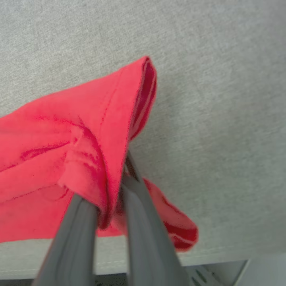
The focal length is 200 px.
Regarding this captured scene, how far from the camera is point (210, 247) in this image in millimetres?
151

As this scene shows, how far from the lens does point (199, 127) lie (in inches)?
5.99

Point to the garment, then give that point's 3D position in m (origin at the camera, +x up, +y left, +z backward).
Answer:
[15,159], at (-0.015, 0.116, -0.159)

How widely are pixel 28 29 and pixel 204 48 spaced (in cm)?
17.3

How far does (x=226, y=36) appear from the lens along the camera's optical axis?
0.15m

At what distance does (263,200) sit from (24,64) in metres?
0.24

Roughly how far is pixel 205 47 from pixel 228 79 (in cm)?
2.9

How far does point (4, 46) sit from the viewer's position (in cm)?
18.6

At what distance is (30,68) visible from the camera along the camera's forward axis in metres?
0.18

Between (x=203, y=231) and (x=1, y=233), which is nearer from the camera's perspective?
(x=203, y=231)

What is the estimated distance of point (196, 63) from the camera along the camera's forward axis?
0.502 feet

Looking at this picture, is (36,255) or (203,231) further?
(36,255)

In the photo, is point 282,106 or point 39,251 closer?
point 282,106

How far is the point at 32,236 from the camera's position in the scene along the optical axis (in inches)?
6.94

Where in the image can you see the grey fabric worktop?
[253,99]

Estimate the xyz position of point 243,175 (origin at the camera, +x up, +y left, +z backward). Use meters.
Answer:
(-0.023, -0.069, -0.148)

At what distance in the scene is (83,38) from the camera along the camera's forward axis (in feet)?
0.56

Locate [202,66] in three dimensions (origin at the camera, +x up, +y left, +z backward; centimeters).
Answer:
(5.7, -4.4, -15.2)

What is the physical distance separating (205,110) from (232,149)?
1.32 inches
